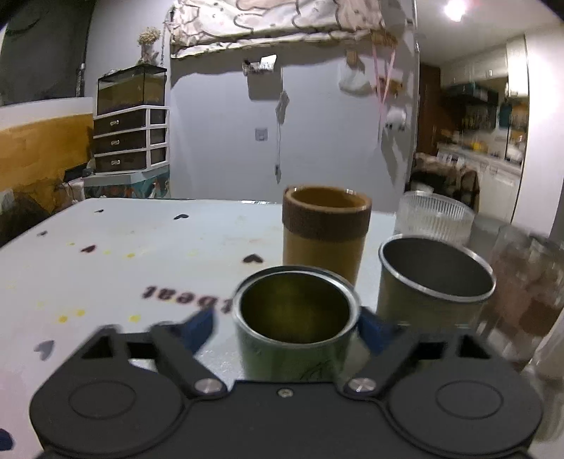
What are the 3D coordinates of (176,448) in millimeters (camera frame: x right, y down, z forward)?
(-21, 39, 36)

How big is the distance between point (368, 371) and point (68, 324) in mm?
293

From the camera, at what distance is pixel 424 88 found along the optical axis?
242.3 cm

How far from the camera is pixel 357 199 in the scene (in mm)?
215

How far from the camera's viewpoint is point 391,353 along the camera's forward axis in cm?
7.0

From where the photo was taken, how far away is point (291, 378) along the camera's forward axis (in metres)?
0.125

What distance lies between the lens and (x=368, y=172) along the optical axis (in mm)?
1056

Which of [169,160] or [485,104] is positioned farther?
[485,104]

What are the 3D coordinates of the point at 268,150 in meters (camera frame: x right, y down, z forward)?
(-0.082, -0.404, 1.075)

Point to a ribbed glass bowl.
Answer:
(435,215)

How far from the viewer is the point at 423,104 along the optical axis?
2.515m

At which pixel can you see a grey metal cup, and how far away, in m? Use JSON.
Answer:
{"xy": [433, 282], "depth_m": 0.170}

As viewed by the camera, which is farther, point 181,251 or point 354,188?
point 354,188

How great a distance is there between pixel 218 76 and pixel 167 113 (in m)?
0.291

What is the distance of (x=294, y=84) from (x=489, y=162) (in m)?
1.776

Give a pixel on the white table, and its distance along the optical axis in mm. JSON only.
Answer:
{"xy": [140, 254], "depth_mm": 341}

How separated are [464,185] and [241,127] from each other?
1.098m

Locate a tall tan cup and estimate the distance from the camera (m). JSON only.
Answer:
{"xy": [325, 230], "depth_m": 0.183}

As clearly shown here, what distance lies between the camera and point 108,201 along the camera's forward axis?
57.8cm

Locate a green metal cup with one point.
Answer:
[296,328]

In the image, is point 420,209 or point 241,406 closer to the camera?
point 241,406

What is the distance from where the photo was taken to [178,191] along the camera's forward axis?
1192 millimetres
